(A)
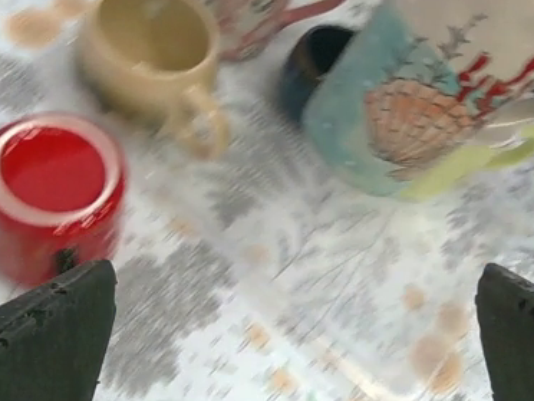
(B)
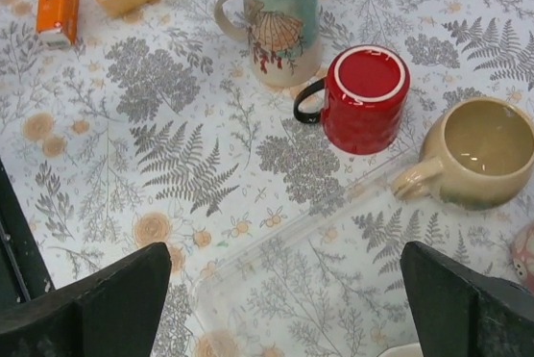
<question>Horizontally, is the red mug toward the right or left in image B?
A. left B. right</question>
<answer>B</answer>
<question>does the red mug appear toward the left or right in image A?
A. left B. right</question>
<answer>A</answer>
